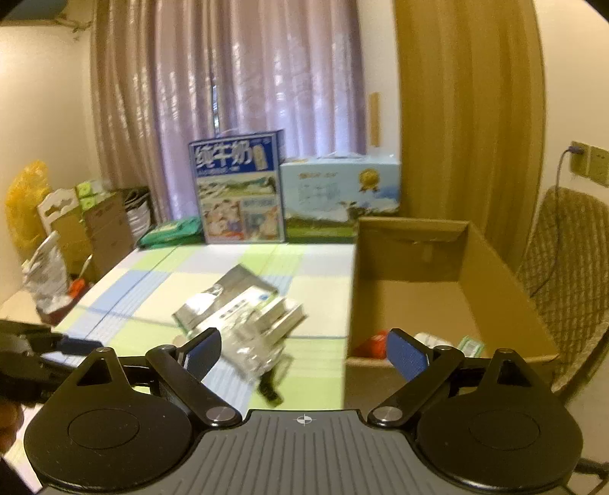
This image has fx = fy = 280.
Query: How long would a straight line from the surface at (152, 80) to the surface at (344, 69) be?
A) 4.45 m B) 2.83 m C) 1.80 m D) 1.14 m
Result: D) 1.14 m
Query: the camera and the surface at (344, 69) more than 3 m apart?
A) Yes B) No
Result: B) No
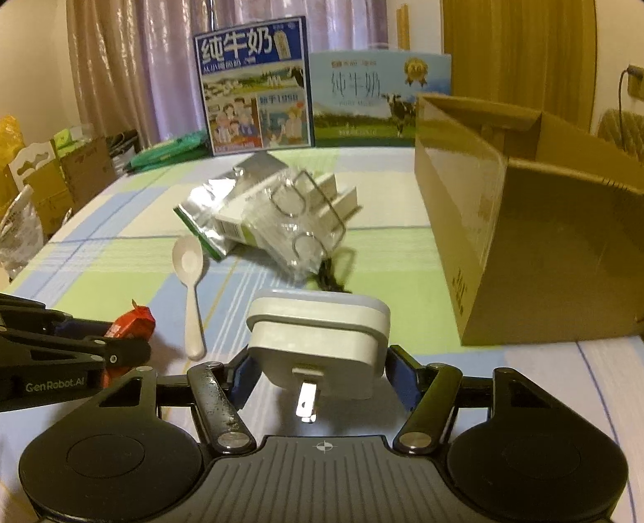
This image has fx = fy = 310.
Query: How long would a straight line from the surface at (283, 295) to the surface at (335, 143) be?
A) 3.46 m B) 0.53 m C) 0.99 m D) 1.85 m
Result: B) 0.53 m
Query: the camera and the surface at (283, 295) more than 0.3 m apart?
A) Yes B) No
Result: B) No
